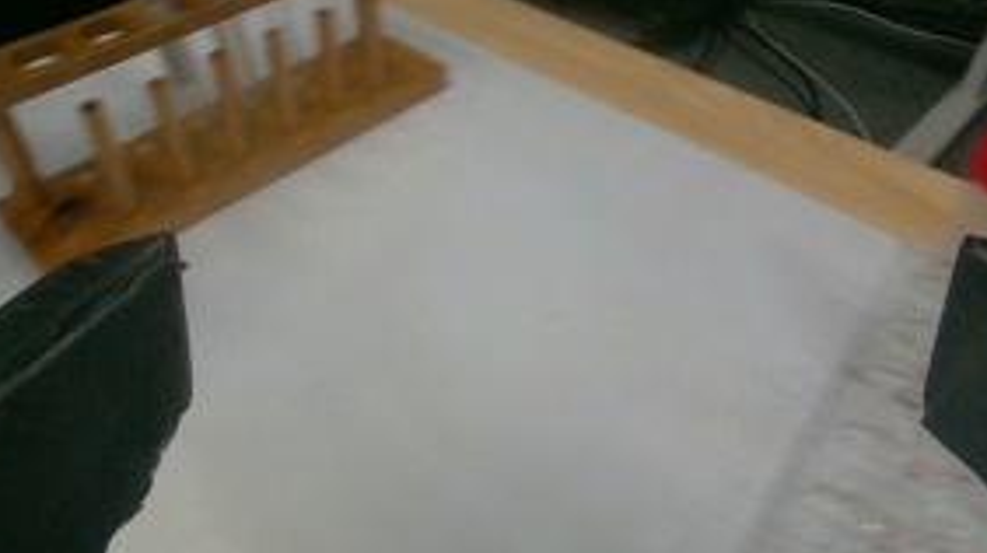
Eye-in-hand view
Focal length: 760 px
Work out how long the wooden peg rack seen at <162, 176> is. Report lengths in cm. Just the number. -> 19.4
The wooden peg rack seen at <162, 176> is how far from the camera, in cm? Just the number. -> 37.3
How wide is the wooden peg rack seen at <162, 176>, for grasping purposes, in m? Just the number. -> 0.097
